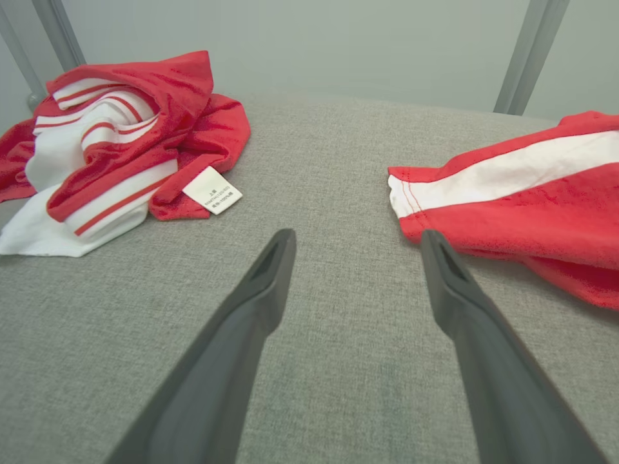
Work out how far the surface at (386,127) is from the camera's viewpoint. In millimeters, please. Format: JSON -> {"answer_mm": 300}
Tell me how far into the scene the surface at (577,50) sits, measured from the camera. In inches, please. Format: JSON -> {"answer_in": 19.6}
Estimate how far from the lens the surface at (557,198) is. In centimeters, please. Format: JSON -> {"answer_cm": 16.8}
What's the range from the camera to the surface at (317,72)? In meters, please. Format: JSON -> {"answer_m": 0.628}
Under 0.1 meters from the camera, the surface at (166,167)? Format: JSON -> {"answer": false}
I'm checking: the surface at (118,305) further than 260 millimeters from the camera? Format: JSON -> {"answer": false}
